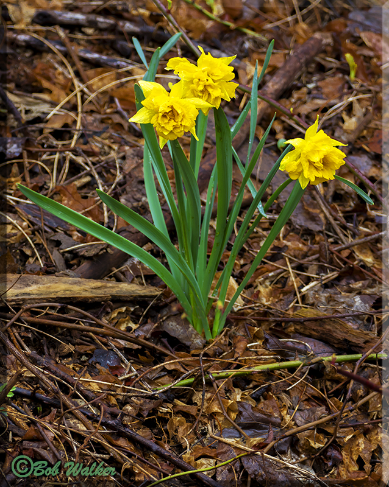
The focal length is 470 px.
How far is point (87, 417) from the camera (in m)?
0.480
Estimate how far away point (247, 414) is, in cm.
52.3
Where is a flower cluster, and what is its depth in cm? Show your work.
Pixel: (186, 95)
Endpoints: (130, 121), (235, 56)
Apparent span = sqrt((235 - 130)^2 + (121 - 56)^2) = 123 px
Physical span: about 11.1 cm
Depth = focal length * physical span / apparent span = 470 * 11.1 / 123 = 42.4 cm
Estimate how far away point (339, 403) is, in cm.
55.1
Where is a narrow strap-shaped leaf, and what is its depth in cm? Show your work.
Pixel: (222, 192)
Endpoints: (207, 291), (224, 112)
Apparent span = sqrt((224 - 207)^2 + (291 - 112)^2) = 180 px
Physical span: about 19.5 cm
Depth = focal length * physical span / apparent span = 470 * 19.5 / 180 = 50.9 cm
